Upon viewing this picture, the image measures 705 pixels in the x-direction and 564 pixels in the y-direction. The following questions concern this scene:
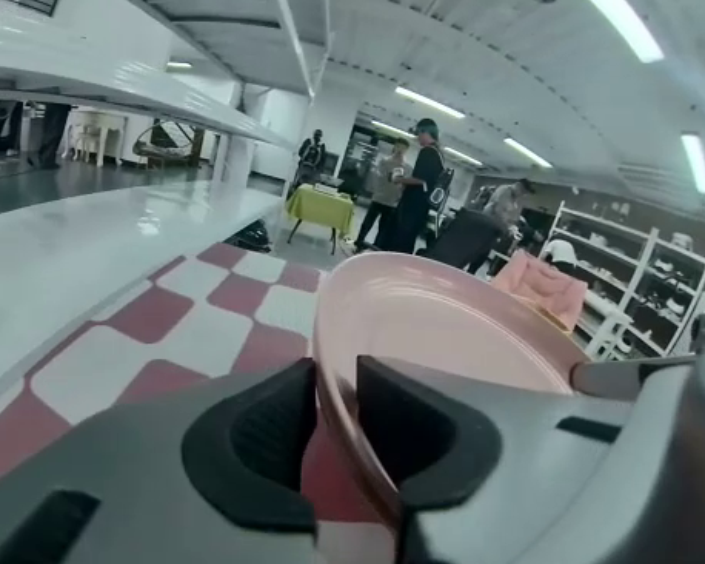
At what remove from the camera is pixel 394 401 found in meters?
0.09

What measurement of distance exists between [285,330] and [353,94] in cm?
557.6

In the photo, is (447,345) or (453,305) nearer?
(447,345)

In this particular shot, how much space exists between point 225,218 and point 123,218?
39.0cm

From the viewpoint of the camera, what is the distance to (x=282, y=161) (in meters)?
4.46

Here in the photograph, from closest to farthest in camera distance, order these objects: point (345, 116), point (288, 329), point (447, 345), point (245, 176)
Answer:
point (447, 345), point (288, 329), point (245, 176), point (345, 116)

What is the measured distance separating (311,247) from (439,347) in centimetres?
254.2

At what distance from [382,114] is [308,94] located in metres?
4.28

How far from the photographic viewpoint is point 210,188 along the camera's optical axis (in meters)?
1.23

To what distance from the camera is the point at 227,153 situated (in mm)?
1505

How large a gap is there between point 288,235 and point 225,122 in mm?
2249

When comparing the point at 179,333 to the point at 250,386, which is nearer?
the point at 250,386

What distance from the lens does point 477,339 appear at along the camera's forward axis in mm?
196

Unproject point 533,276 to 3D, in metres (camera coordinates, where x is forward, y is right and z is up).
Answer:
(1.602, 1.428, 0.003)

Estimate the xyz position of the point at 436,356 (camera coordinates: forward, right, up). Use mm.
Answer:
(173, 64, -58)

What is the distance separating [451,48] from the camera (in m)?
1.83

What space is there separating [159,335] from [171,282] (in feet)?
0.31

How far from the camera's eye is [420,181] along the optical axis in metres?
1.99

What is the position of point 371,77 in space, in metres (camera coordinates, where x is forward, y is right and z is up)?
(3.191, 0.411, 3.608)

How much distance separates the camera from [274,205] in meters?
1.45

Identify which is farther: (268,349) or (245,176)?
(245,176)

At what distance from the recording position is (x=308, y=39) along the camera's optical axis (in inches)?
42.72

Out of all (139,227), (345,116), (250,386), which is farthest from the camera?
(345,116)
